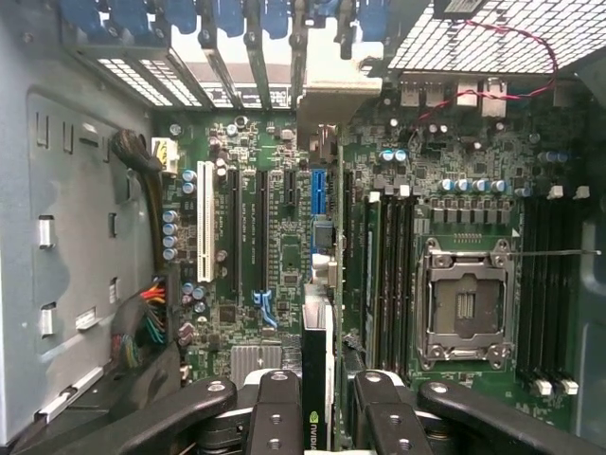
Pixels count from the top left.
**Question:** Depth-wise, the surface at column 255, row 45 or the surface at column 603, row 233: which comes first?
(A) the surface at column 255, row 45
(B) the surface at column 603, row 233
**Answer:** A

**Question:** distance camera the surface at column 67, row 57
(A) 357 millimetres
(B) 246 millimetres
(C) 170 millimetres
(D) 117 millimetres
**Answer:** C

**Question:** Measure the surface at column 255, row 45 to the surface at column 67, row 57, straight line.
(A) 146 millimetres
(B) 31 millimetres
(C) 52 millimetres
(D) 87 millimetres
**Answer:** D

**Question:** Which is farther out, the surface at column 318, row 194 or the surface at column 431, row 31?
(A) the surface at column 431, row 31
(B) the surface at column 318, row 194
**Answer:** B

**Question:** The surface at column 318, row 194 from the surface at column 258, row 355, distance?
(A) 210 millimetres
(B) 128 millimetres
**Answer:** B

